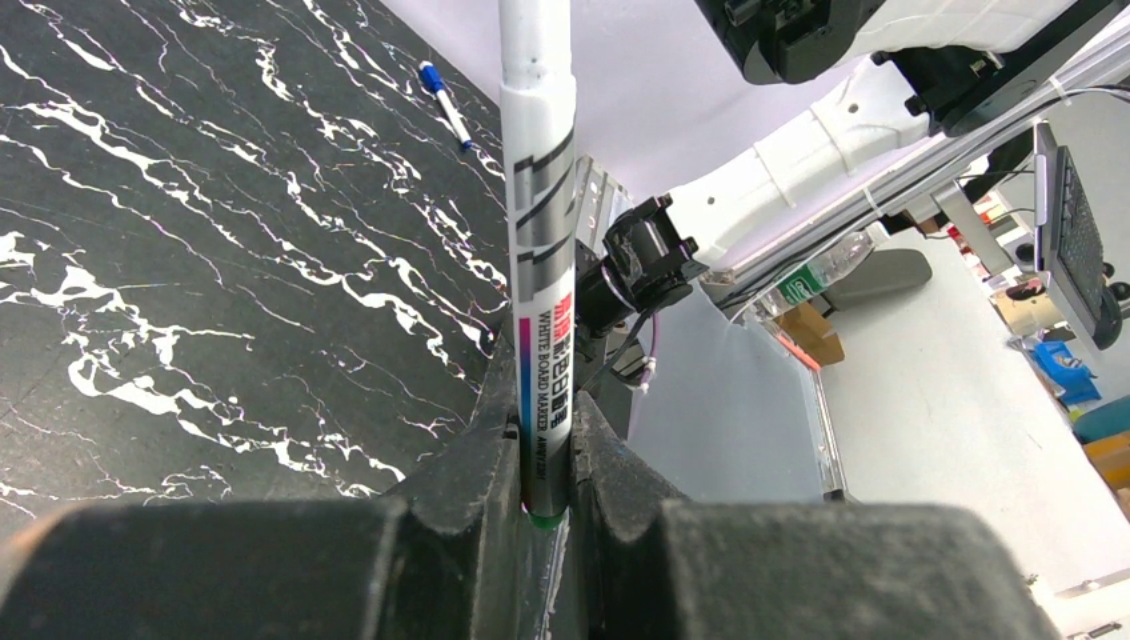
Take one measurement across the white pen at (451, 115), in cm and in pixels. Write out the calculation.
True size ≈ 10.8 cm
Endpoints: (422, 63), (470, 147)
Size in the image = √((470 − 422)² + (147 − 63)²) = 97 px
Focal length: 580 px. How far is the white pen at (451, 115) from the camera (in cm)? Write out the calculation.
Depth = focal length × true size / size in the image = 580 × 10.8 / 97 = 64.6 cm
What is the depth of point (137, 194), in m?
0.343
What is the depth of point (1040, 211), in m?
0.637
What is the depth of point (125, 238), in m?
0.326
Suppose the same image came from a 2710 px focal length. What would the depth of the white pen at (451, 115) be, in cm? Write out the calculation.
Depth = focal length × true size / size in the image = 2710 × 10.8 / 97 = 301.7 cm
